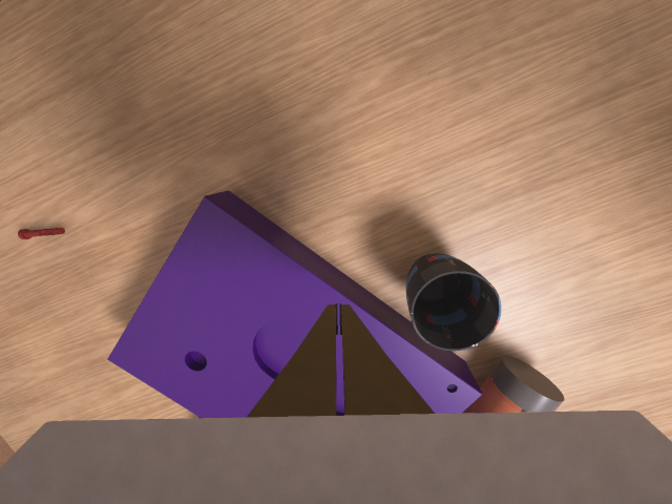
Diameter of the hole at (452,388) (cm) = 0.7
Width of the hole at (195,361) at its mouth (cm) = 1.6
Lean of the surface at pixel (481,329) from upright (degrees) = 1
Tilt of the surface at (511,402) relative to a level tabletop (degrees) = 41
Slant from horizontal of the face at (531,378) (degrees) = 90
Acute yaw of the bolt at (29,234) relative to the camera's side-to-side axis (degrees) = 6
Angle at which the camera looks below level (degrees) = 73
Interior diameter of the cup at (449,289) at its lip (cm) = 4.5
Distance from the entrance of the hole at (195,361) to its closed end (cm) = 0.8
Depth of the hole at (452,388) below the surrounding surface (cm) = 0.4
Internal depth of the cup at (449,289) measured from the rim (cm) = 5.3
